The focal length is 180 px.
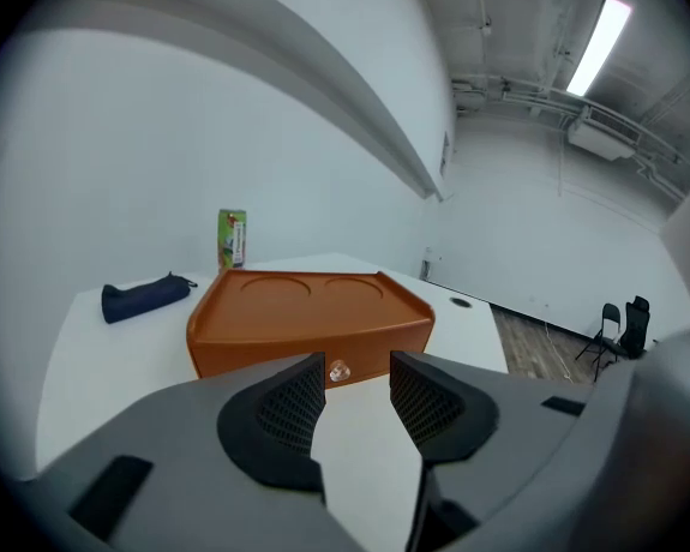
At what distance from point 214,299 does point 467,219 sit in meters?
3.050

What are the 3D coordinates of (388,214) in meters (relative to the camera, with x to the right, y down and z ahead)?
(0.336, -0.485, 1.340)

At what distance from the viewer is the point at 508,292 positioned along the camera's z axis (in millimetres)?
2148

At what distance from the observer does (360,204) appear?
39.47 inches

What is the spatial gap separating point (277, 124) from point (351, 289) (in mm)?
609

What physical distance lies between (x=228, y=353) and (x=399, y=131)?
119.6cm

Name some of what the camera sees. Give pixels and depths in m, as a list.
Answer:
- small round knob (336,370): 0.161 m

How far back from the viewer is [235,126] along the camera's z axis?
0.381 meters

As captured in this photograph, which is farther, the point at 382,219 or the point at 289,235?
the point at 382,219

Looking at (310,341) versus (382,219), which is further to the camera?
(382,219)

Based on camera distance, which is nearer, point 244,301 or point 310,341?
point 310,341

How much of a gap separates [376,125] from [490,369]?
1.170 meters

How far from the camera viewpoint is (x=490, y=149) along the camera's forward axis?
1882mm

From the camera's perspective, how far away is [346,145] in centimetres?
74.6

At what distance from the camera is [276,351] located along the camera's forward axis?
13.8 centimetres

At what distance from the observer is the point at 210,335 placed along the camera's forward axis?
4.83 inches

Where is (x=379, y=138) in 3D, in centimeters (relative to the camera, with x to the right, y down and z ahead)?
(20.3, -84.7, 92.7)

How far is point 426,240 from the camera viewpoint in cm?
252.7
